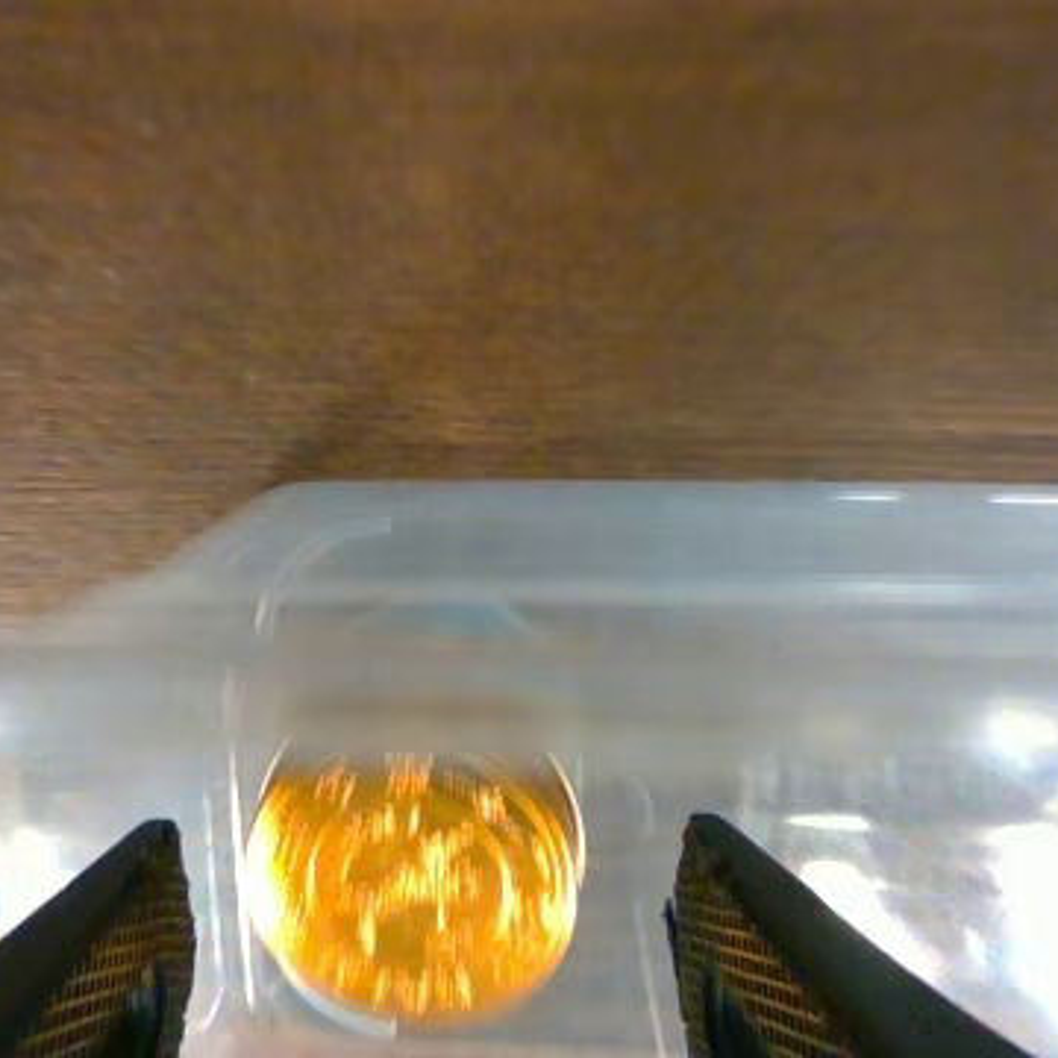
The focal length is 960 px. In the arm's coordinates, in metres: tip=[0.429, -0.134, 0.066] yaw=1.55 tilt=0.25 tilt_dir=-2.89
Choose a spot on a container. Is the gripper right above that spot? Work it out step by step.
Container: pixel (1009, 692)
Where the gripper would land: (439, 809)
Offset right in the picture ≈ 0.091 m
Offset up in the picture ≈ -0.005 m (as if seen from straight overhead; perspective puts the point's pixel above the landing spot)
Picture right, in the arm's axes = (cos(yaw), sin(yaw)) = (cos(1.55), sin(1.55)) = (0.021, 1.000)
Picture up, in the arm's axes = (-sin(yaw), cos(yaw)) = (-1.000, 0.021)
Move = offset right * picture right + offset up * picture up = 0.091 * (0.021, 1.000) + (-0.005) * (-1.000, 0.021) = (0.007, 0.091) m
Goal = tip + move = (0.429, -0.134) + (0.007, 0.091) = (0.436, -0.043) m
Distance to move = sqrt(0.007^2 + 0.091^2) = 0.091 m
Lined up (within 0.02 m)? 0.091 >= 0.02, so no
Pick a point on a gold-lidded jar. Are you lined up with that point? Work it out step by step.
Gold-lidded jar: pixel (415, 847)
Where the gripper would land: (439, 809)
Offset right in the picture ≈ -0.003 m
Offset up in the picture ≈ -0.004 m
Picture right, in the arm's axes = (cos(yaw), sin(yaw)) = (cos(1.55), sin(1.55)) = (0.021, 1.000)
Picture up, in the arm's axes = (-sin(yaw), cos(yaw)) = (-1.000, 0.021)
Move = offset right * picture right + offset up * picture up = -0.003 * (0.021, 1.000) + (-0.004) * (-1.000, 0.021) = (0.004, -0.003) m
Goal = tip + move = (0.429, -0.134) + (0.004, -0.003) = (0.433, -0.137) m
Distance to move = sqrt(0.004^2 + (-0.003)^2) = 0.005 m
Lined up (within 0.02 m)? 0.005 < 0.02, so yes
